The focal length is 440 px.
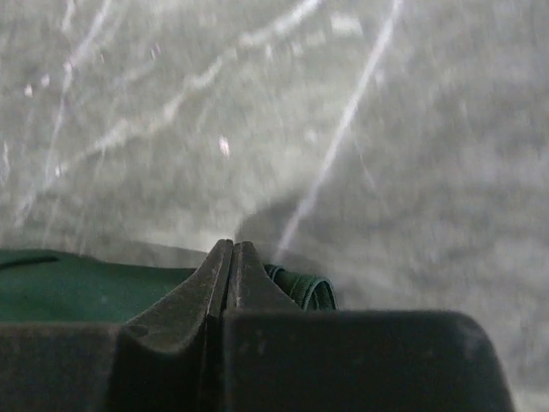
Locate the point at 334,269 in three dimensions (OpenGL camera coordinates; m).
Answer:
(0.019, -0.020, -0.144)

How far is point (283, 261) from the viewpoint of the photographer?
15.0cm

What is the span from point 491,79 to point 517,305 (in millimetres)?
64

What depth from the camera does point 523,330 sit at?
12.8 centimetres

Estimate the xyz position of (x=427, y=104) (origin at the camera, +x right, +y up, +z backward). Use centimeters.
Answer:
(4.3, 2.9, -12.5)

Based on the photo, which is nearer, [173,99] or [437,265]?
[437,265]

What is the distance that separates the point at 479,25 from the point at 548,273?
0.070 metres

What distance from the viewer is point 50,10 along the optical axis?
0.164m

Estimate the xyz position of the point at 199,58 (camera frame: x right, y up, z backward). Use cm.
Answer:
(-2.6, 5.0, -14.7)

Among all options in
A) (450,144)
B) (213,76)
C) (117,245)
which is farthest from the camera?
(117,245)

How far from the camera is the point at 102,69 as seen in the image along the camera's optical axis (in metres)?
0.161

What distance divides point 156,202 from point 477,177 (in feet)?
0.357

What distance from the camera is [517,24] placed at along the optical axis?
0.375 ft

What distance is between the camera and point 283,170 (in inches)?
5.67

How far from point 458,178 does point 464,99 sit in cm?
2.2

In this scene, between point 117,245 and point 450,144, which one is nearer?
point 450,144

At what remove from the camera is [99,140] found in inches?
6.60

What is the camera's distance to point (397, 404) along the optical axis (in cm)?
3.0

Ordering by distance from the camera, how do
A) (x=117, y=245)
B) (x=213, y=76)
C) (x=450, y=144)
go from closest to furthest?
(x=450, y=144) → (x=213, y=76) → (x=117, y=245)

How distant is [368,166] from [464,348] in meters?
0.105

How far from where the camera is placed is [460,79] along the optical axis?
121 millimetres

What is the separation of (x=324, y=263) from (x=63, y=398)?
0.392 feet

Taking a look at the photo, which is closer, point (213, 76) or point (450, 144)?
point (450, 144)
